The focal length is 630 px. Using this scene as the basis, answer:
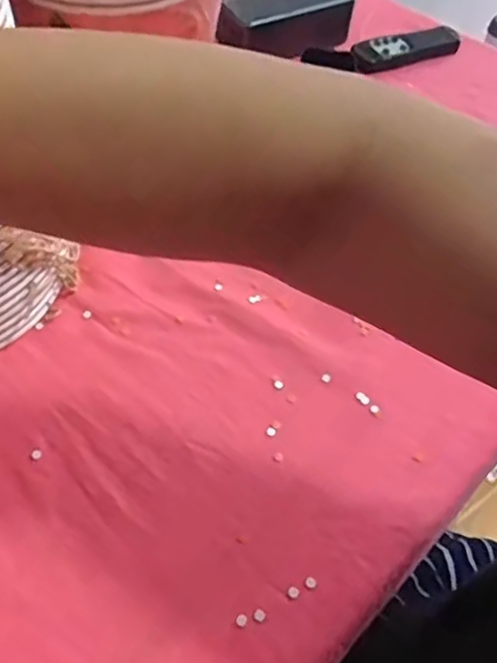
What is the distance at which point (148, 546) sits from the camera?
341mm

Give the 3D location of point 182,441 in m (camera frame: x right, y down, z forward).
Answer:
(-0.040, 0.065, 0.381)

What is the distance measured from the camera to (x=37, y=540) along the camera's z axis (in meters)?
0.34

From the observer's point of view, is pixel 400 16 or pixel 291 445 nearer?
pixel 291 445

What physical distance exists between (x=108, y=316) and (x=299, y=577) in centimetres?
20.1

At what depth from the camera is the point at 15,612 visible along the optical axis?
1.042 ft

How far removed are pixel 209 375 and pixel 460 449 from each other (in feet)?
0.52

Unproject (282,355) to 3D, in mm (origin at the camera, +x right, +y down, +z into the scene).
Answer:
(22, 15, 420)

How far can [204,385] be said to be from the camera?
1.324 feet

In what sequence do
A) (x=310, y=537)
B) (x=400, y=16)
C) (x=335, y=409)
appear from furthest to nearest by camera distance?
(x=400, y=16) → (x=335, y=409) → (x=310, y=537)

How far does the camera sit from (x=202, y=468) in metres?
0.37

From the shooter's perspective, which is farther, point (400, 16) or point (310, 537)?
point (400, 16)

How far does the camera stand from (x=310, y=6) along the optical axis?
1.988ft

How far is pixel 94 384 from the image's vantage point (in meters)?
0.40

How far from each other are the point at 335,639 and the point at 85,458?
0.533ft

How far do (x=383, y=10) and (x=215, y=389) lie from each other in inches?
20.02

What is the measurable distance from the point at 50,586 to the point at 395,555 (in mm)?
182

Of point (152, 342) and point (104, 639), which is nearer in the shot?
point (104, 639)

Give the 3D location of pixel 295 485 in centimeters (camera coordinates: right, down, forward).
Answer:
(2.6, 8.8, 37.3)

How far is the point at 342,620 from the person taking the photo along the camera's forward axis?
0.34 metres

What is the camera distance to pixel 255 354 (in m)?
0.42

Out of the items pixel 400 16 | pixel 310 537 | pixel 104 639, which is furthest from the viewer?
pixel 400 16

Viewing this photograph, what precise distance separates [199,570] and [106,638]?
5.6 cm
